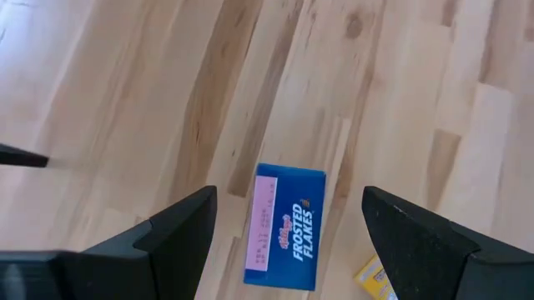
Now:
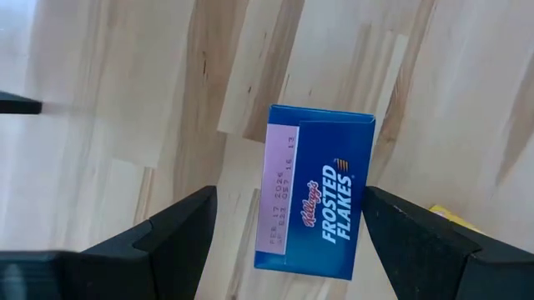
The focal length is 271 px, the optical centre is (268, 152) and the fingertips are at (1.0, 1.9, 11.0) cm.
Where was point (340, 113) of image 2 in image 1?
[304, 170]
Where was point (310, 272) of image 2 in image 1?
[284, 285]
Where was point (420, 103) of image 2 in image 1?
[363, 168]
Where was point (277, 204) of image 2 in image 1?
[261, 232]
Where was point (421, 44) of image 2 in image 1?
[360, 125]
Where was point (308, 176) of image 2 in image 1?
[283, 211]
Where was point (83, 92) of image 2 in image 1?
[90, 150]
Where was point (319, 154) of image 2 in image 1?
[291, 196]
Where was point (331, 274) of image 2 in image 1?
[299, 286]
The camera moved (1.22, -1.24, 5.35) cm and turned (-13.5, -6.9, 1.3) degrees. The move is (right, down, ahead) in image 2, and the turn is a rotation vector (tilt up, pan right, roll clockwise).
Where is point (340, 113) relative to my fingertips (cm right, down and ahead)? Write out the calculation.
Same point in image 1: (304, 170)
Lens distortion: small
With the camera's turn undone = (304, 170) rotated by (13.5, 6.9, -1.3) degrees = (338, 104)
Shift in y = 104 - 113 = -9 px, too small to triangulate
Estimated depth: about 10.3 cm
Right of the camera = (x - centre x) * depth / focal length = (340 - 268) * 10.3 / 271 = 2.7 cm
Down from the camera = (y - centre y) * depth / focal length = (113 - 152) * 10.3 / 271 = -1.5 cm
Offset = (right, down, depth) - fingertips = (2.7, -1.5, 10.3) - (1.0, 1.9, 11.0) = (1.7, -3.4, -0.7) cm
Would the fingertips close on that exact spot? no
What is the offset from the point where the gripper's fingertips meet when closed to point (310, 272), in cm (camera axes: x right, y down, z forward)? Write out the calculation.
Same point in image 1: (284, 285)
Lens distortion: small
With the camera's turn undone = (284, 285) rotated by (13.5, 6.9, -1.3) degrees = (317, 213)
Shift in y = 213 - 272 = -59 px
Pixels from centre = 213 - 152 = 61 px
Depth = (focal length * move down - pixels from centre * move ahead) / shift = (271 * (-1.24) - 61 * 5.35) / (-59) = (-336.04 - 326.35) / (-59) = -662.39 / (-59) = 11.2 cm
Right of the camera = (x - centre x) * depth / focal length = (310 - 268) * 11.2 / 271 = 1.7 cm
Down from the camera = (y - centre y) * depth / focal length = (272 - 152) * 11.2 / 271 = 5.0 cm
Offset = (right, down, depth) - fingertips = (1.7, 5.0, 11.2) - (1.0, 1.9, 11.0) = (0.7, 3.1, 0.2) cm
Would the fingertips close on that exact spot? no
